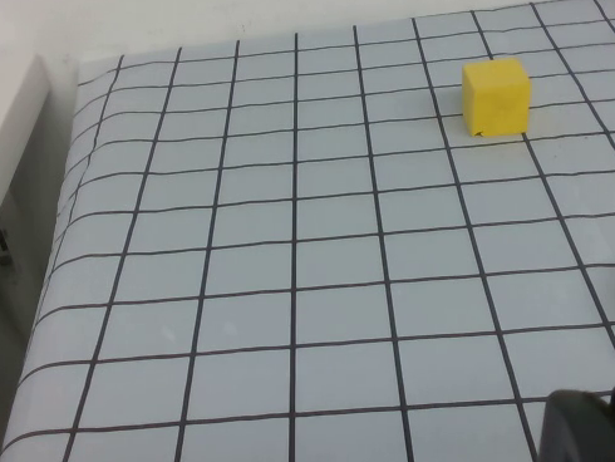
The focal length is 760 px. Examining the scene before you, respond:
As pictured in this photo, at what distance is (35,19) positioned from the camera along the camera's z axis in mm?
653

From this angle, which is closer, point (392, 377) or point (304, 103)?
point (392, 377)

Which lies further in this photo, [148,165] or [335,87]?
[335,87]

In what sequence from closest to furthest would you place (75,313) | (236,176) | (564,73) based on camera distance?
1. (75,313)
2. (236,176)
3. (564,73)

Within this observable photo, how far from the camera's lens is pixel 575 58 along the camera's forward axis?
0.580 m

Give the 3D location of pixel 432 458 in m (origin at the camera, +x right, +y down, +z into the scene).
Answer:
(0.052, 0.094, 0.314)

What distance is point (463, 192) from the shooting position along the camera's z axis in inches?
17.98

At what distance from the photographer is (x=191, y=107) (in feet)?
1.898

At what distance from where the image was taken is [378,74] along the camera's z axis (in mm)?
590

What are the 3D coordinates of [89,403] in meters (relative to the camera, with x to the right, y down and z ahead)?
(-0.102, 0.081, 0.357)

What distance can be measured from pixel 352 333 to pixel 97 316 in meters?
0.136

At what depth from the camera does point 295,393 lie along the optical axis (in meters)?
0.348

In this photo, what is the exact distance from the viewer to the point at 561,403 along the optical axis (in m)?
0.109

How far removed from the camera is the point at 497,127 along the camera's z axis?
1.631 feet

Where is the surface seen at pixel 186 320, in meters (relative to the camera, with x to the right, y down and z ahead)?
(-0.063, 0.047, 0.394)

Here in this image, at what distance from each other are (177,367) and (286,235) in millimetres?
109

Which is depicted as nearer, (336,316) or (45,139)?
(336,316)

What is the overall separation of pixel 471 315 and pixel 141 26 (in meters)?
0.424

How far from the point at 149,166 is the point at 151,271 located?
113 millimetres

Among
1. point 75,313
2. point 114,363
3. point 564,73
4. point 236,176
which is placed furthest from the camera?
point 564,73

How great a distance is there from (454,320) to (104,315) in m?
0.182

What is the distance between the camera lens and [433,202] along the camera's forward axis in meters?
0.452

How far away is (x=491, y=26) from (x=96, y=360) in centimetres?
43.3
